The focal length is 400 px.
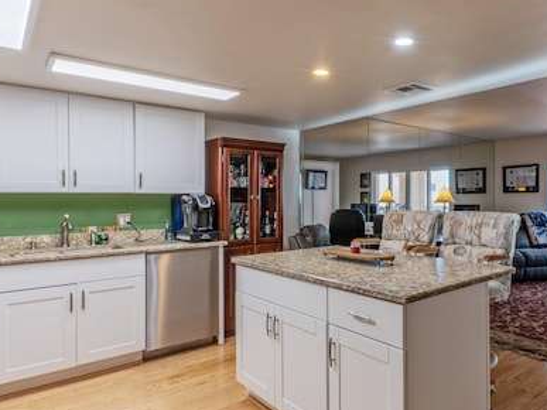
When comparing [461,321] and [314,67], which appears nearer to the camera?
[461,321]

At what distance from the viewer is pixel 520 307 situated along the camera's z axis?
167 inches

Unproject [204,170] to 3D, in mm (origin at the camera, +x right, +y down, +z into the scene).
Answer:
(-695, -370, 4467)

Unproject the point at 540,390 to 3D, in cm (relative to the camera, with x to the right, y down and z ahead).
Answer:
(181, 126, 250)

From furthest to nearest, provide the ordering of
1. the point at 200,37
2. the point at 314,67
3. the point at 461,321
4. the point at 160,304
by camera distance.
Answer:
the point at 160,304 → the point at 314,67 → the point at 200,37 → the point at 461,321

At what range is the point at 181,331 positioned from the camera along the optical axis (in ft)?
12.4

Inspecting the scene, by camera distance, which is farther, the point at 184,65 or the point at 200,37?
the point at 184,65

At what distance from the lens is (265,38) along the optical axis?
2.55 meters

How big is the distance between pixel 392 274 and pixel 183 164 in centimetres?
282

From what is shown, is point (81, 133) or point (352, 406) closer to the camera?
point (352, 406)

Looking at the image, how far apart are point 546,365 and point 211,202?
335 cm

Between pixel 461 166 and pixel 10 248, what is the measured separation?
7107 mm

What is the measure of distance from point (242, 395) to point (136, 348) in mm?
1152

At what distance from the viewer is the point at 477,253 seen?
3.24 m

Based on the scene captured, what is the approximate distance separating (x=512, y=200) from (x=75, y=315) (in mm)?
7183

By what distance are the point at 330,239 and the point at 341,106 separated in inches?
78.7

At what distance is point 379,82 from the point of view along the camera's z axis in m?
3.39

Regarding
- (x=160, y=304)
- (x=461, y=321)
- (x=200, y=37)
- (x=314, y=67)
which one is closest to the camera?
(x=461, y=321)

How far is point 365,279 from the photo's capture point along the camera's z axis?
1961 millimetres

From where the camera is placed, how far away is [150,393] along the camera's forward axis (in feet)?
9.90

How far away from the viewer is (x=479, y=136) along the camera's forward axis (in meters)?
6.81

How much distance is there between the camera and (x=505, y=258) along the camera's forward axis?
2718mm

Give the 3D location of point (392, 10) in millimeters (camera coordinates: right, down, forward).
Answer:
(641, -1042, 2079)
